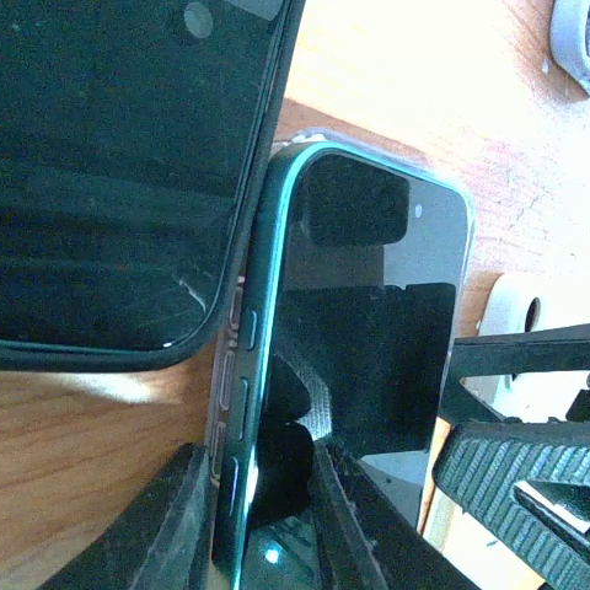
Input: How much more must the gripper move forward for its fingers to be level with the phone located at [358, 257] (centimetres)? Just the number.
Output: 1.6
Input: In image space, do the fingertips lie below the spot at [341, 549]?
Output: no
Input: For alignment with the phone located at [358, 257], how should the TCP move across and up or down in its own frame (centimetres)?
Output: 1.8 to the right and 3.9 up
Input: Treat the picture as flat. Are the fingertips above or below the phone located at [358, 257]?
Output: below
